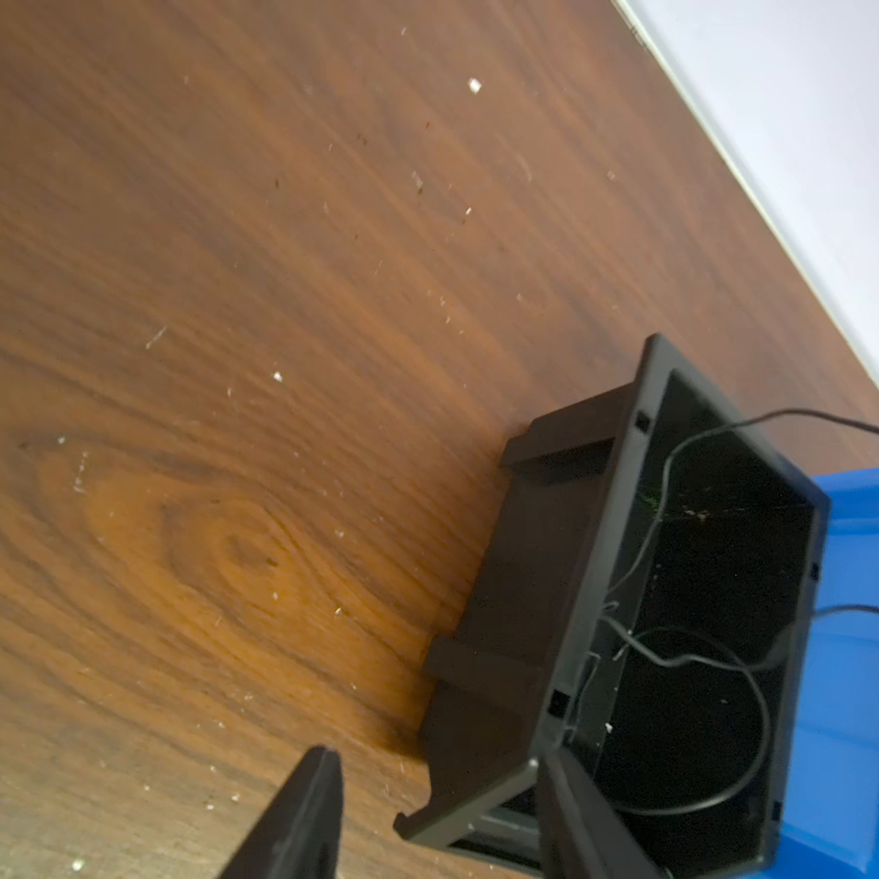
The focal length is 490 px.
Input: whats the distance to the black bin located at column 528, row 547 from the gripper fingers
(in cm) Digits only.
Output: 10.8
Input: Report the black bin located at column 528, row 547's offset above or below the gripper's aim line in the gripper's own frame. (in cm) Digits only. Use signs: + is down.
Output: 2.2
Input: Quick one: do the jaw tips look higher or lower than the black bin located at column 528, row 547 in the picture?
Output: lower
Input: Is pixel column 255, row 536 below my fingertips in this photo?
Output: no
